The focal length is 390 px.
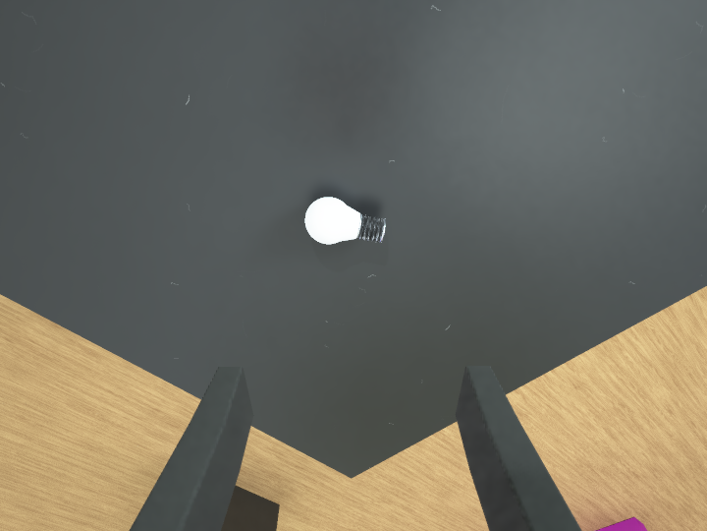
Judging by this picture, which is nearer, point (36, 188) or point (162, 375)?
point (36, 188)

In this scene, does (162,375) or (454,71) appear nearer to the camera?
(454,71)

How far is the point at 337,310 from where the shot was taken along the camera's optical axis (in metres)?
0.312

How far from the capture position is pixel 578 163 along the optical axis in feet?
0.816

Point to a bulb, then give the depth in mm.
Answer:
(341, 222), 239 mm

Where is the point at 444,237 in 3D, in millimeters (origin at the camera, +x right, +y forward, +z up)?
(64, 277, 20)

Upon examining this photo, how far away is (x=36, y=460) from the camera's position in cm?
161.2

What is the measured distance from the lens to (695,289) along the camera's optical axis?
0.307 m

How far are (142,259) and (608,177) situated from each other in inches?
12.68

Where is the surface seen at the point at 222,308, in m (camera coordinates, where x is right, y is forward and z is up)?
(-0.103, 0.308, -0.034)

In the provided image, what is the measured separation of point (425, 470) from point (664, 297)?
5.411 feet

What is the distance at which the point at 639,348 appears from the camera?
1.318 m

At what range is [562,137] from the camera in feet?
0.785

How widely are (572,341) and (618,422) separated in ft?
5.183

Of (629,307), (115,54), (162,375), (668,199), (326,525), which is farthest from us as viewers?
(326,525)

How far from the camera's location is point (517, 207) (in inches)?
10.44

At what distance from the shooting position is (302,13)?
0.202m

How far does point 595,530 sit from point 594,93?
2630 mm
